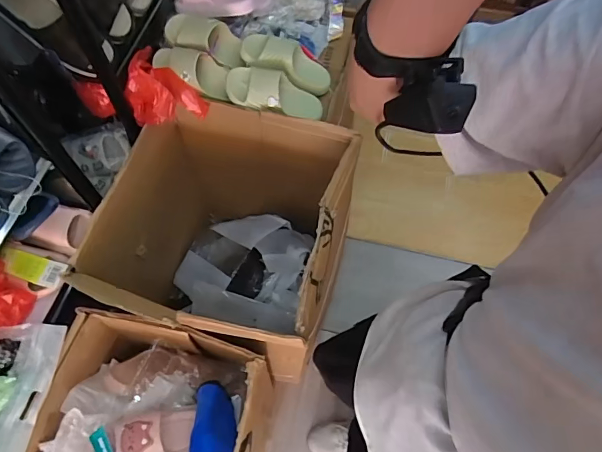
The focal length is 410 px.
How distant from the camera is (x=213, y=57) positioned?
0.982 metres

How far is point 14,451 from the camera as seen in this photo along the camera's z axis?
2.521 ft

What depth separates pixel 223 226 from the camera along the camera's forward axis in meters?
1.402

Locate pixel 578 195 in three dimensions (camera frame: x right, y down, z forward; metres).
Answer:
(0.205, -0.023, 0.303)

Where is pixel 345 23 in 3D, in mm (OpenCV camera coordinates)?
(129, -584, 1184)

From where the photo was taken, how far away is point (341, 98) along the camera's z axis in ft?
3.508

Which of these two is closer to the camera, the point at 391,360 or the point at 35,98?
the point at 391,360

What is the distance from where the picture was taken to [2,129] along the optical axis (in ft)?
2.343

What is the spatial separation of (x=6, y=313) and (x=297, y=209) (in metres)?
0.874

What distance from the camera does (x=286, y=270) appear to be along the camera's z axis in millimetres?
1160

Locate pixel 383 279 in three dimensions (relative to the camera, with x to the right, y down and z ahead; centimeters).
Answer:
(34.5, 22.5, 171.0)

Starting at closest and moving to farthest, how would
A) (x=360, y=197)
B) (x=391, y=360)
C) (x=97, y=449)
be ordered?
(x=391, y=360), (x=97, y=449), (x=360, y=197)

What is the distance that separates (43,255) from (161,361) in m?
0.378

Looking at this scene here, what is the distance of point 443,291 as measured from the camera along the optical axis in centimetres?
57.2

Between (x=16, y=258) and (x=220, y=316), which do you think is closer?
(x=16, y=258)

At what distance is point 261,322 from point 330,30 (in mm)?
828

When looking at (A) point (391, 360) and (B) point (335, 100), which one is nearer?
(A) point (391, 360)

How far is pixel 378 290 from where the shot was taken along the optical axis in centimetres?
168.9

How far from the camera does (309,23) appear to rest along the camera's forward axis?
3.876 feet

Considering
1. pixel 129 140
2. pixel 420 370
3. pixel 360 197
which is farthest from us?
pixel 360 197

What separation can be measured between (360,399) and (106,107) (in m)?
0.836

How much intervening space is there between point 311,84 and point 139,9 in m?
0.449

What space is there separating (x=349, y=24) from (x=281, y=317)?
853mm
